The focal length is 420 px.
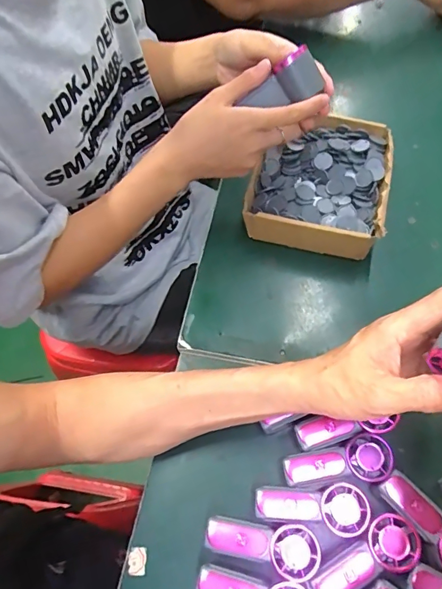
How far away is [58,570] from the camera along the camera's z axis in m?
0.45

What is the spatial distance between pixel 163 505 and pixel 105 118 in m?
0.41

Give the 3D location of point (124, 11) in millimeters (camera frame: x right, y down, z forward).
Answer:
(-110, -321, 476)

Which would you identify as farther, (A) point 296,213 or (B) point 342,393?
(A) point 296,213

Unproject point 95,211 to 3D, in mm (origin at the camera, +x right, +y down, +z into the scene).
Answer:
(-130, -86, 436)

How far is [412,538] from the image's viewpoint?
332 millimetres

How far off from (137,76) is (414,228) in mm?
392

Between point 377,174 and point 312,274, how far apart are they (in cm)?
13.9

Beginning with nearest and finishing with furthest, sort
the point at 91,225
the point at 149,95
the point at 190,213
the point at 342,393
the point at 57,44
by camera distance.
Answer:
the point at 342,393 < the point at 57,44 < the point at 91,225 < the point at 149,95 < the point at 190,213

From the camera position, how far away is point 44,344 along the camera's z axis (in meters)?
0.75

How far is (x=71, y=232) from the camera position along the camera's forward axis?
0.44 meters

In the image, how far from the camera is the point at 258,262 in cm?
50.3

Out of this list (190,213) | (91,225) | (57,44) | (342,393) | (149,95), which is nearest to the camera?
(342,393)

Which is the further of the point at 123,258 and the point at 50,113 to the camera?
the point at 123,258

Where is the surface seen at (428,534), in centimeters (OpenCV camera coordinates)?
(16.7, 19.3, 33.9)

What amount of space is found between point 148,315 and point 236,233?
7.62 inches

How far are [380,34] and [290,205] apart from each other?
468 mm

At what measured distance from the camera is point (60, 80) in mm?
387

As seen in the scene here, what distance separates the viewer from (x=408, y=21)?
0.72 m

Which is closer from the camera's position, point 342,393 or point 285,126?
point 342,393

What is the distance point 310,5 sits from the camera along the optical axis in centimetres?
68.6

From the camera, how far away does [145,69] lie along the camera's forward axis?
53.1 centimetres

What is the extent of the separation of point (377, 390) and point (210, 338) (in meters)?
0.21
